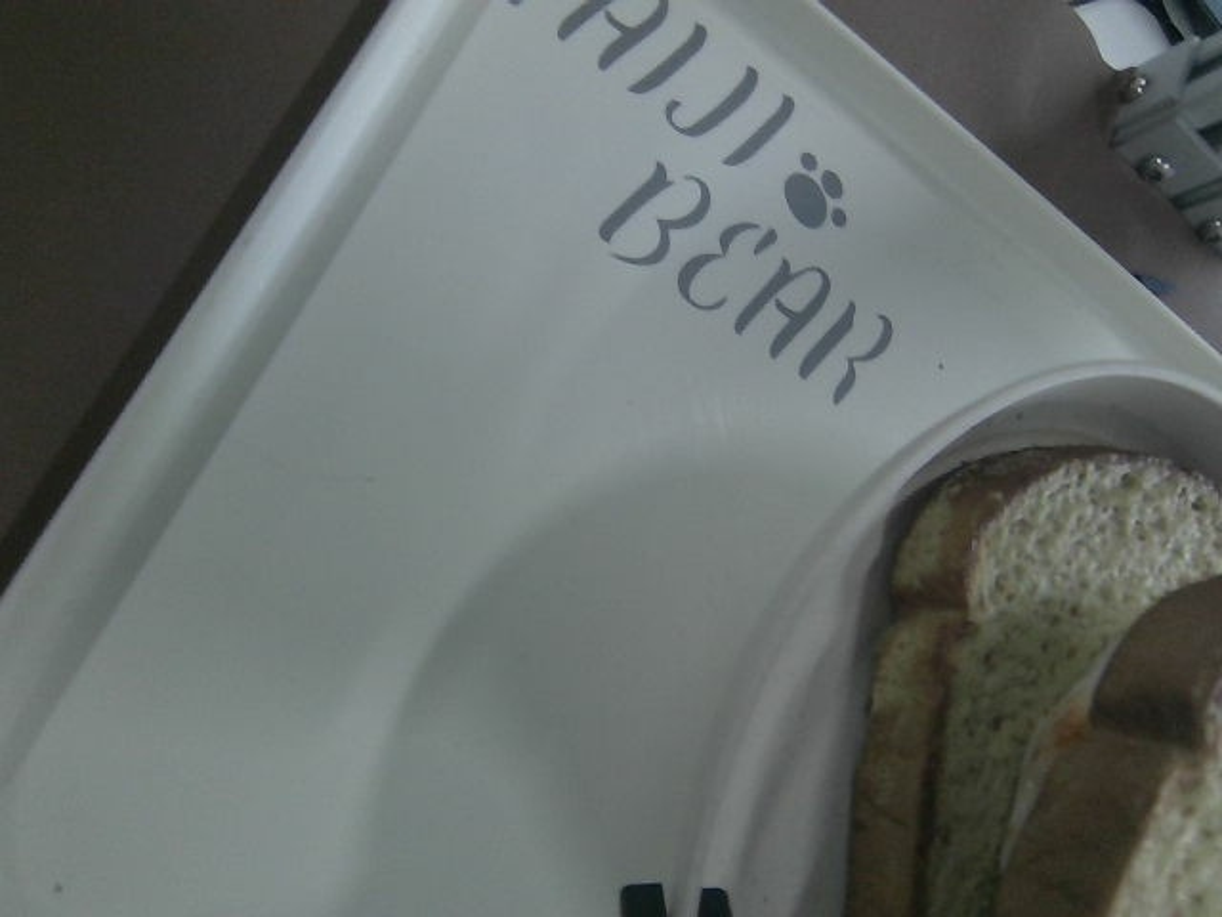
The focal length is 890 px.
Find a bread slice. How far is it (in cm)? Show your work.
Pixel: (1037, 553)
Edges: (849, 867), (1129, 454)
Span in pixels = √((1129 - 849)² + (867 - 454)²) = 499 px
True span ≈ 9.8 cm
Distance = focal length · true span / span in pixels = 890 · 9.8 / 499 = 17.5 cm
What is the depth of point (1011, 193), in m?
0.26
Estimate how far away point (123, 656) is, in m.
0.16
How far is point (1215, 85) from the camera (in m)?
0.26
